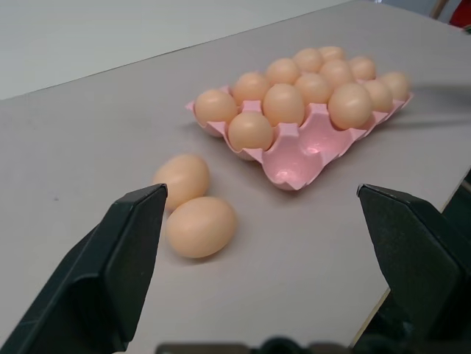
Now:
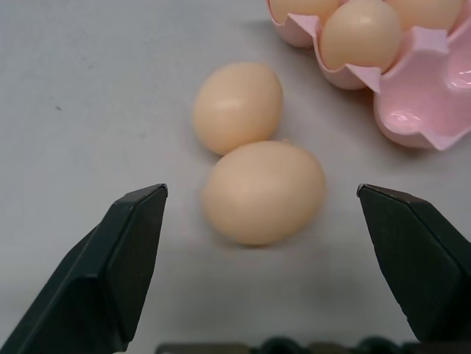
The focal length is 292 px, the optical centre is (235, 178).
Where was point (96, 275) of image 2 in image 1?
on the gripper
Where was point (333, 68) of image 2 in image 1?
[238, 150]
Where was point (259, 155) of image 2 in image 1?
[196, 205]
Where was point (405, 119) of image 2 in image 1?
[286, 174]
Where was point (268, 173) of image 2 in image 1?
[202, 214]
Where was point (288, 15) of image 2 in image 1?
[207, 122]
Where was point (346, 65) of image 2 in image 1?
[243, 148]
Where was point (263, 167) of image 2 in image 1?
[199, 210]
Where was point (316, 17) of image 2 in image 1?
[224, 122]
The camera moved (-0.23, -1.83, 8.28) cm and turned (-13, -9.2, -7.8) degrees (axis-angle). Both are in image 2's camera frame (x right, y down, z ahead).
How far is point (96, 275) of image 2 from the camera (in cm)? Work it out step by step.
Match in image 1: it moves with the camera, so can't triangulate
Depth ≈ 5.7 cm
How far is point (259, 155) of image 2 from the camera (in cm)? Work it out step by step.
Match in image 1: (196, 205)
Lens distortion: small
With the camera's turn undone = (196, 205) rotated by (13, 9.2, 7.8) degrees = (244, 136)
Shift in y = 136 − 155 = -19 px
Pixels from centre = 136 − 178 = -42 px
Depth = (focal length × move down − pixels from centre × move ahead) ÷ shift = (292 × (-1.83) − (-42) × 8.28) ÷ (-19) = (-534.36 − (-347.76)) ÷ (-19) = -186.6 ÷ (-19) = 9.8 cm
